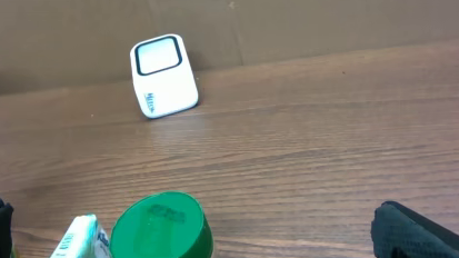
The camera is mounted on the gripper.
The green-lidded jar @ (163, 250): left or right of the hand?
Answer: left
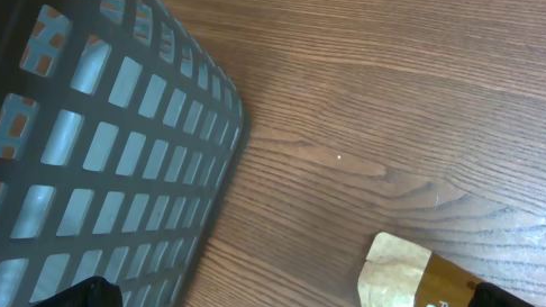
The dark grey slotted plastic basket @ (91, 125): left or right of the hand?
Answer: left
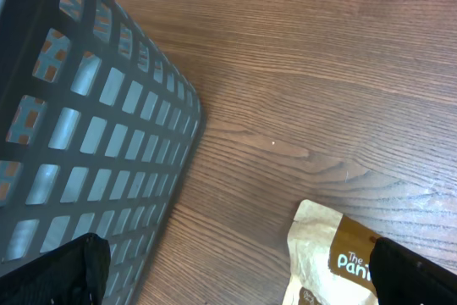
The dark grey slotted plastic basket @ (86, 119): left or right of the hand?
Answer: left
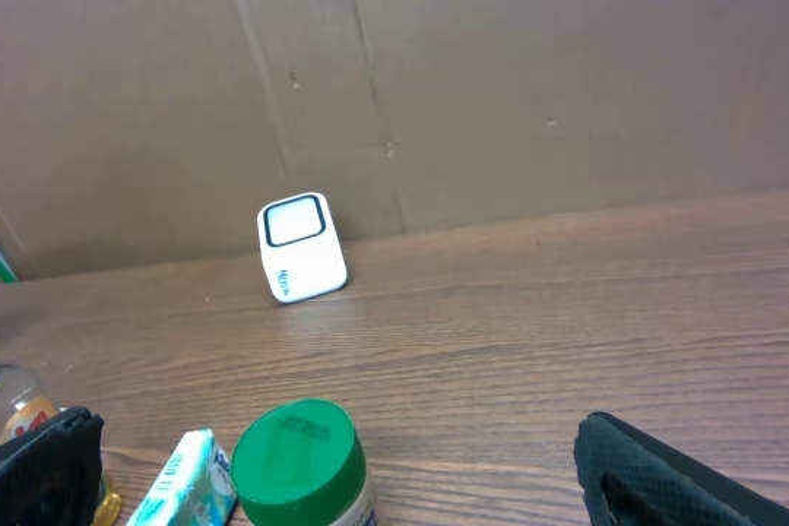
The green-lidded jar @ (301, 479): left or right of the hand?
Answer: left
